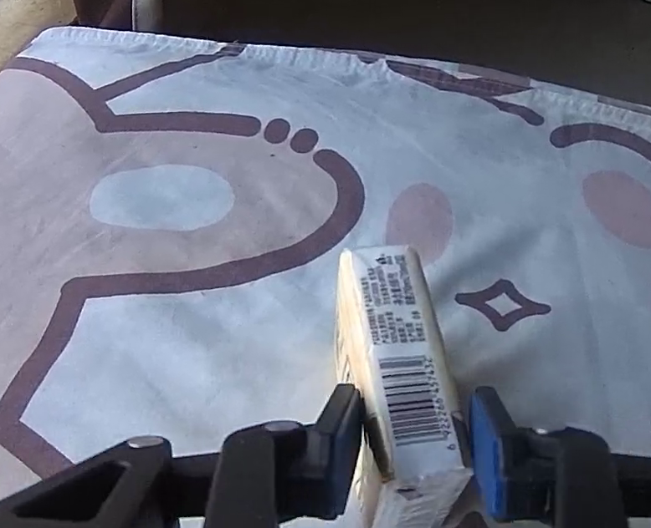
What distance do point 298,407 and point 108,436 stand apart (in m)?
0.066

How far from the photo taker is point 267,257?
0.248m

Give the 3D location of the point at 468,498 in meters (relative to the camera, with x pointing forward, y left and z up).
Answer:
(0.186, -0.044, -0.075)

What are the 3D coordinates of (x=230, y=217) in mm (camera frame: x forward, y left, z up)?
(261, 40, 19)

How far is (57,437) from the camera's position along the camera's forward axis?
0.195 metres

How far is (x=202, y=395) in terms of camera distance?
0.208 metres

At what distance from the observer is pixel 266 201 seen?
0.267 metres

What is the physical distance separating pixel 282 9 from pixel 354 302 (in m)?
0.622

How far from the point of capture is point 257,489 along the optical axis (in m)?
0.082

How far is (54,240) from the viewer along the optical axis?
0.823ft

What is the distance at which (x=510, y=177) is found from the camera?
280mm

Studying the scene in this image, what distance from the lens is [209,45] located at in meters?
0.339

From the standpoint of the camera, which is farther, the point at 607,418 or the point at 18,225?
the point at 18,225

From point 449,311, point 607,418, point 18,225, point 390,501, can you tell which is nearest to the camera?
point 390,501

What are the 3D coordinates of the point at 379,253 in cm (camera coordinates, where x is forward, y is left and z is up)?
(18.5, -1.6, 0.3)

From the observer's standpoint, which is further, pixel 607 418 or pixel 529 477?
pixel 607 418

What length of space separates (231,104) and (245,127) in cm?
1.9

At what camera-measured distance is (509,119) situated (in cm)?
30.1

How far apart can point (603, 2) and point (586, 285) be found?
0.768 metres

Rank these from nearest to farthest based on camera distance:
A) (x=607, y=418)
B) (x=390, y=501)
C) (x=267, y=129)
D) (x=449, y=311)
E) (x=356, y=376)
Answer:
(x=390, y=501)
(x=356, y=376)
(x=607, y=418)
(x=449, y=311)
(x=267, y=129)

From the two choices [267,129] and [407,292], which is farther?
[267,129]

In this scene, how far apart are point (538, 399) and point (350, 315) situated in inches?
3.21

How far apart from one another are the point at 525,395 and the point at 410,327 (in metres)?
0.071
